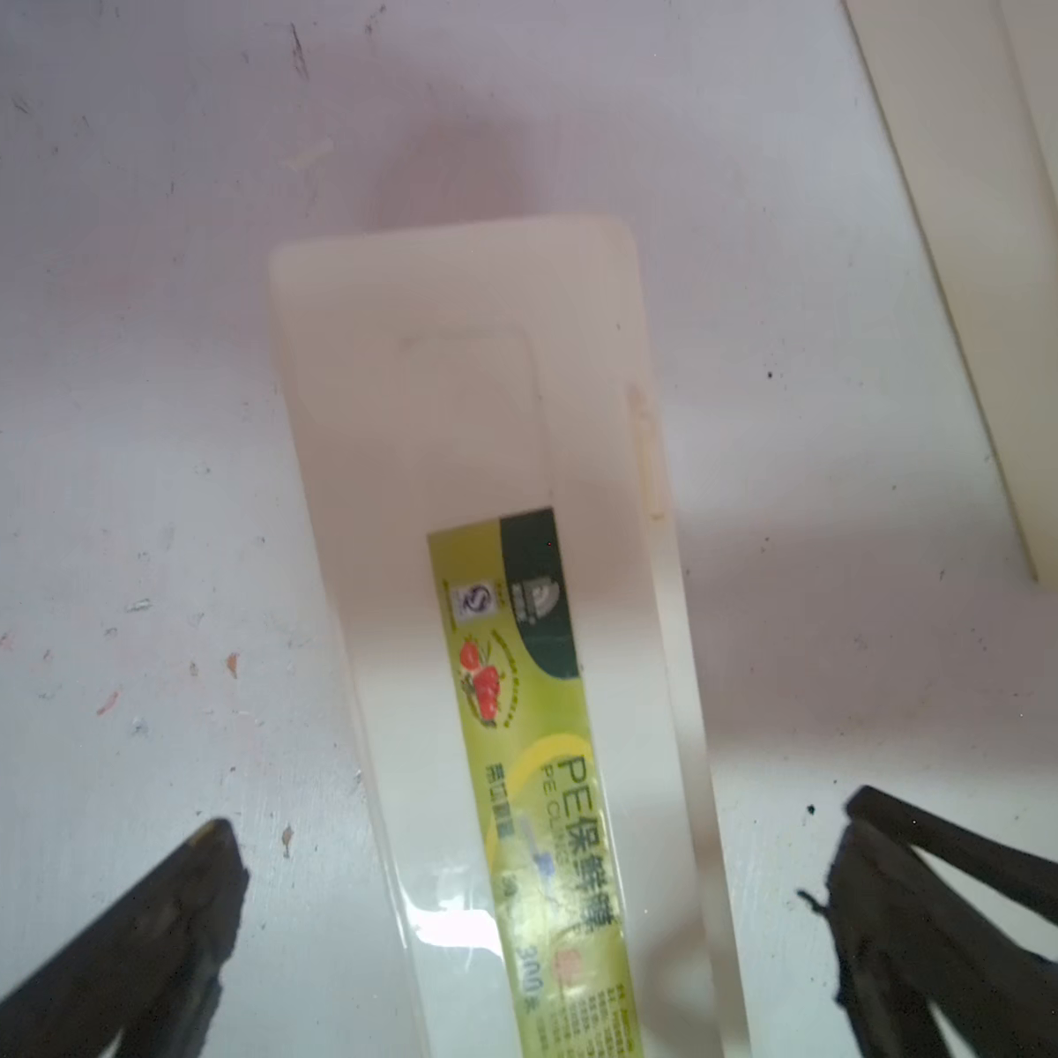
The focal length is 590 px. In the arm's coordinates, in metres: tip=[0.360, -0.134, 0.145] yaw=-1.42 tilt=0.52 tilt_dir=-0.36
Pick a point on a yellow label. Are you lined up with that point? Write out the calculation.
Yellow label: at (519, 699)
Where the gripper would land: (472, 744)
Gap right in the picture ≈ 0.012 m
Gap up in the picture ≈ 0.009 m
Picture right, in the arm's axes = (cos(yaw), sin(yaw)) = (cos(-1.42), sin(-1.42)) = (0.150, -0.989)
Picture up, in the arm's axes = (-sin(yaw), cos(yaw)) = (0.989, 0.150)
Move = gap right * picture right + gap up * picture up = 0.012 * (0.150, -0.989) + 0.009 * (0.989, 0.150) = (0.011, -0.011) m
Target = tip + move = (0.360, -0.134) + (0.011, -0.011) = (0.371, -0.145) m
Length of the move = sqrt(0.011^2 + (-0.011)^2) = 0.016 m
Lined up (within 0.02 m)? 0.016 < 0.02, so yes
